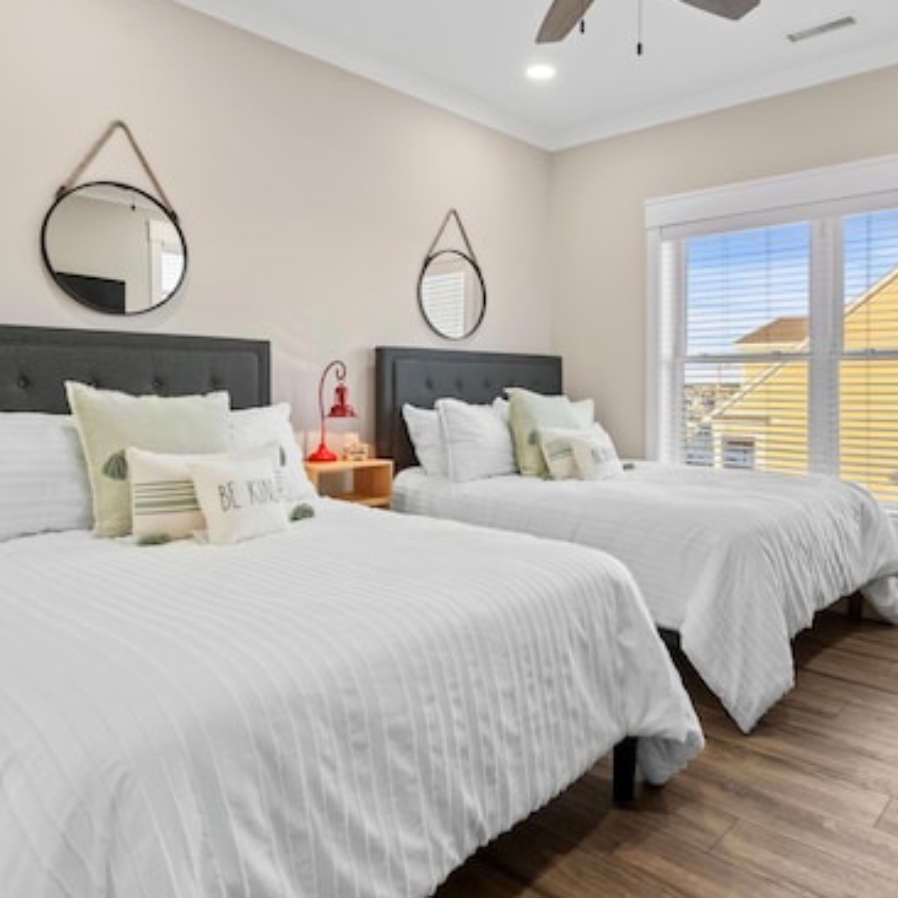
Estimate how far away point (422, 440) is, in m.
3.62
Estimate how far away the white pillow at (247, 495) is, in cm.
210.9
